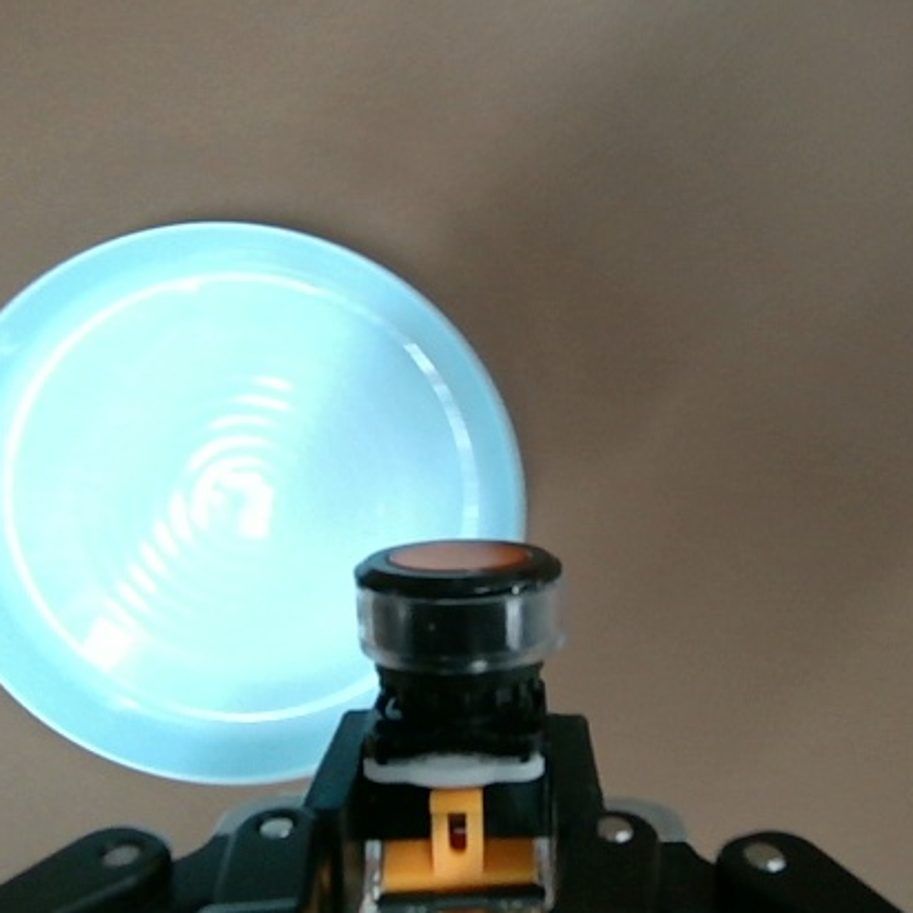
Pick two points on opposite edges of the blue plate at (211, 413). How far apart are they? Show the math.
Real size ≈ 18.2 cm
Edges: (16, 695), (393, 277)
Size in pixels = √((393 - 16)² + (695 - 277)²) = 563 px
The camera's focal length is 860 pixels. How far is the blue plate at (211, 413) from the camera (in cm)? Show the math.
Depth = focal length × real size / size in pixels = 860 × 18.2 / 563 = 27.8 cm
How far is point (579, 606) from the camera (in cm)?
31.9
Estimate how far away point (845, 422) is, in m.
0.322
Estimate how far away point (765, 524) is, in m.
0.324
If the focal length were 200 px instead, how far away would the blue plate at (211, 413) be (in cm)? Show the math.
Depth = focal length × real size / size in pixels = 200 × 18.2 / 563 = 6.5 cm
